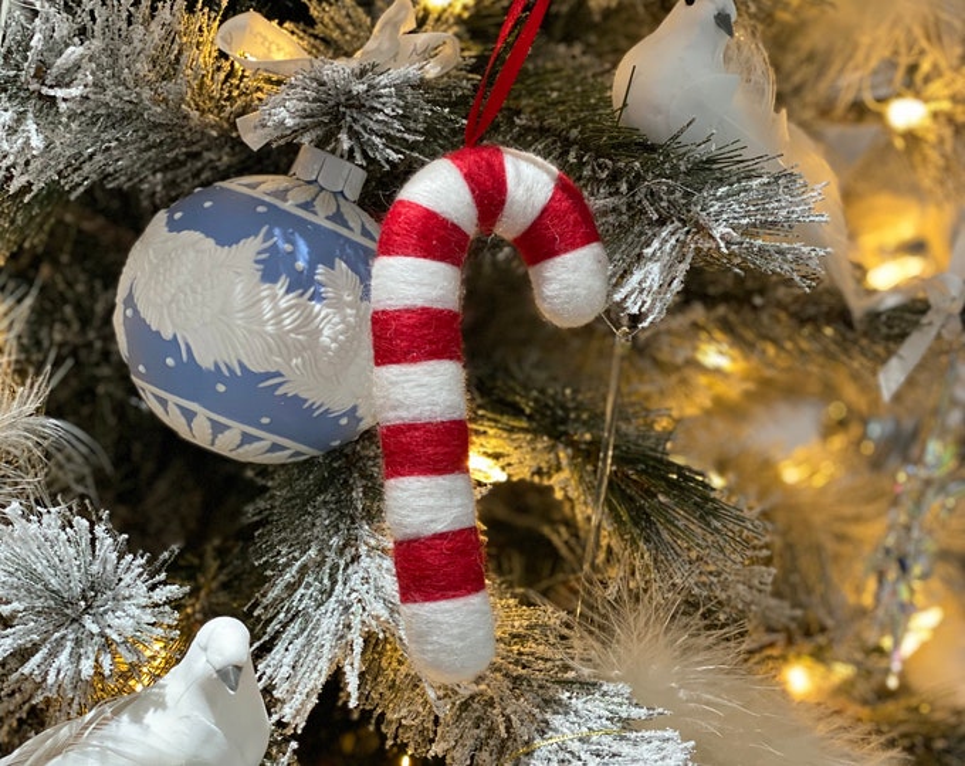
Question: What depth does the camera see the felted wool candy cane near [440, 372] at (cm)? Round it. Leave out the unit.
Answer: 37

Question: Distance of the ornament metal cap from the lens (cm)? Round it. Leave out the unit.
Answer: 42

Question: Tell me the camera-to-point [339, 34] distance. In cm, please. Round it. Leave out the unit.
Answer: 44

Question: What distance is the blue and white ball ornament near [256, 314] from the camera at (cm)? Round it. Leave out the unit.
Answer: 40

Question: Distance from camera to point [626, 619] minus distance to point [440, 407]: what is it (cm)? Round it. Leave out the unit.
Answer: 6

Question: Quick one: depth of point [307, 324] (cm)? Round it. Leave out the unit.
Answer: 40

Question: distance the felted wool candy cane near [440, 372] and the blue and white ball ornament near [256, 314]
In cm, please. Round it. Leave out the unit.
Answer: 6

